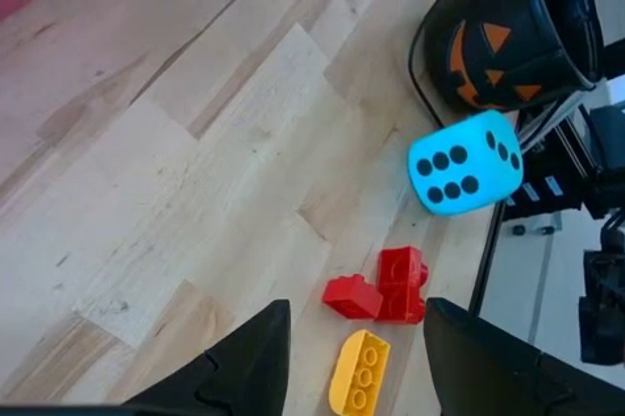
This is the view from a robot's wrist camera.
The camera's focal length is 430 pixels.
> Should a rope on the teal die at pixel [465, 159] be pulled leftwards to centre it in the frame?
yes
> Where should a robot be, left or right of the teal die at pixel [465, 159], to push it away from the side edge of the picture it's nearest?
right
